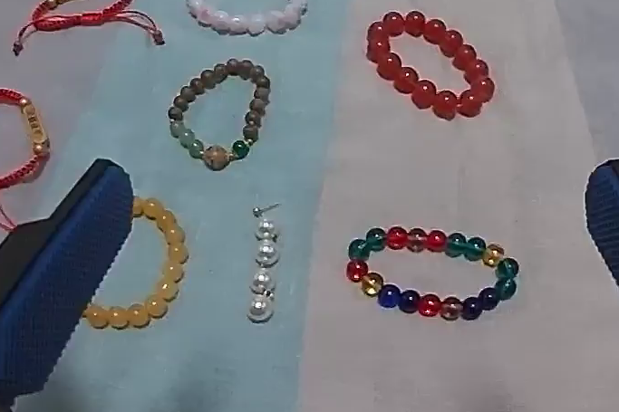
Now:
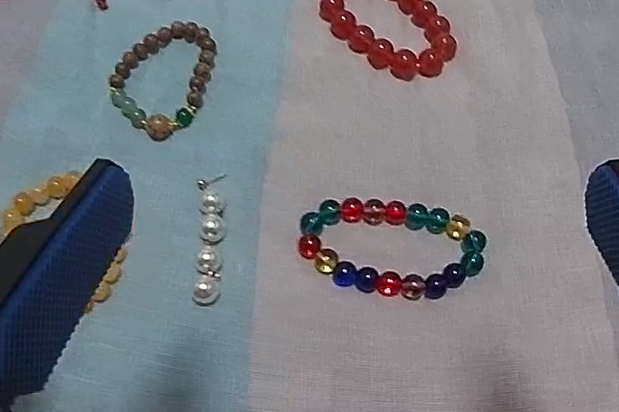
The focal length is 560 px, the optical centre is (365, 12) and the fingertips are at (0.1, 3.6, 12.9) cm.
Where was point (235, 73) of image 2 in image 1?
[288, 109]
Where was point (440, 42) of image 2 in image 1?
[479, 84]
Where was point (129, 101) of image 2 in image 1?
[187, 133]
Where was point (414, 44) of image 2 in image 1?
[455, 86]
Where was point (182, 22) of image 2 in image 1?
[237, 59]
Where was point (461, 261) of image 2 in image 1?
[496, 286]
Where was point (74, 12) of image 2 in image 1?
[132, 45]
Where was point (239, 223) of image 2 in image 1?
[292, 247]
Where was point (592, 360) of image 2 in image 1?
[612, 379]
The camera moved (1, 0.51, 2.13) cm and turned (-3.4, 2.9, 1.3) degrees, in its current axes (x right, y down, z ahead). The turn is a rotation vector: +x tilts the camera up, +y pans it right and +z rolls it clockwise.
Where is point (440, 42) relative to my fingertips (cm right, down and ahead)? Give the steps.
In image 1: (479, 84)
Lens distortion: too large to triangulate
Depth by eye ≈ 29.3 cm
Right of the camera = (x − centre x) × depth ÷ focal length = (440 − 365) × 29.3 ÷ 560 = 3.9 cm
Down from the camera = (y − centre y) × depth ÷ focal length = (42 − 12) × 29.3 ÷ 560 = 1.6 cm
From the fingertips = (right, down, depth) − fingertips = (3.9, 1.6, 29.3) − (0.1, 3.6, 12.9) = (3.8, -2.0, 16.4) cm
If I closed now, would that point be between the fingertips? no
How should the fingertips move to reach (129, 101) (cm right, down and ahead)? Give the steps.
In image 1: (187, 133)
Lens distortion: too large to triangulate
Depth by eye ≈ 25.2 cm
Right of the camera ≈ -11.5 cm
Down from the camera ≈ 4.4 cm
From the fingertips = (right, down, depth) − fingertips = (-11.5, 4.4, 25.2) − (0.1, 3.6, 12.9) = (-11.6, 0.8, 12.3) cm
If I closed now, would that point be between the fingertips? no
